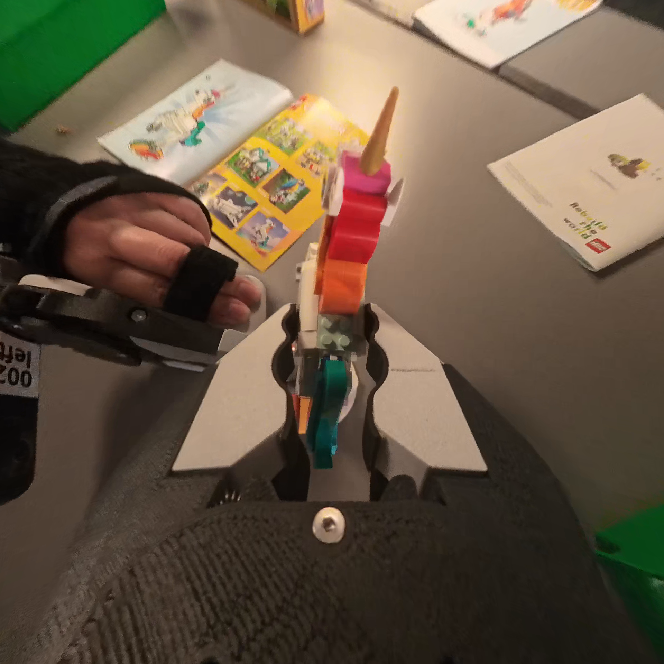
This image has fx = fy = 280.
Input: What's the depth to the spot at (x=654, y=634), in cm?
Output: 12.4 centimetres.
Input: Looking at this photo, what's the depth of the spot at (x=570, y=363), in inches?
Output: 7.5 inches.
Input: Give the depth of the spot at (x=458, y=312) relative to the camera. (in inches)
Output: 8.2 inches.
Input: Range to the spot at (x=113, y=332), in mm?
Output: 128 millimetres.
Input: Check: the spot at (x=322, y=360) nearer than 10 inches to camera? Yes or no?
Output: Yes.
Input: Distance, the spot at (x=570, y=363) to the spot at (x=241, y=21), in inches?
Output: 20.9 inches.
